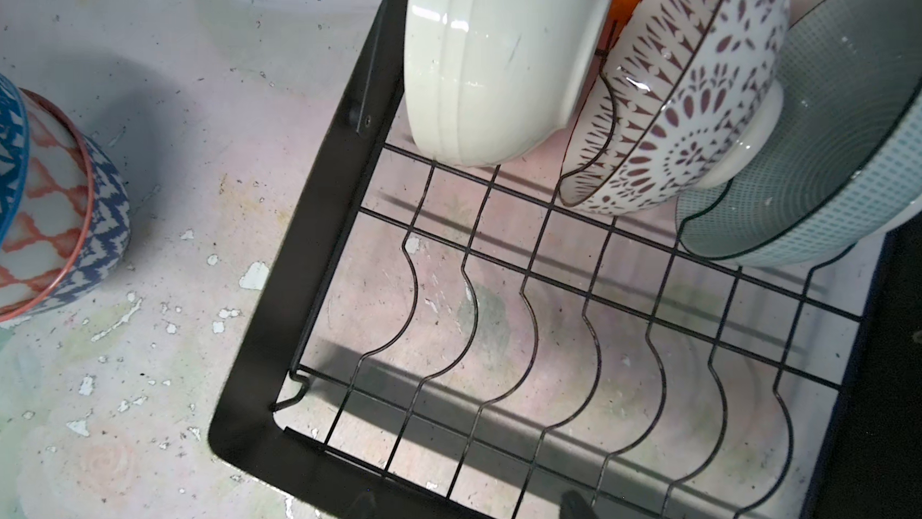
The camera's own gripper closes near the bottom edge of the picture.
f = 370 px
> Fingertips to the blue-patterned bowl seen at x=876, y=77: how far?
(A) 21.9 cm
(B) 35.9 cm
(A)
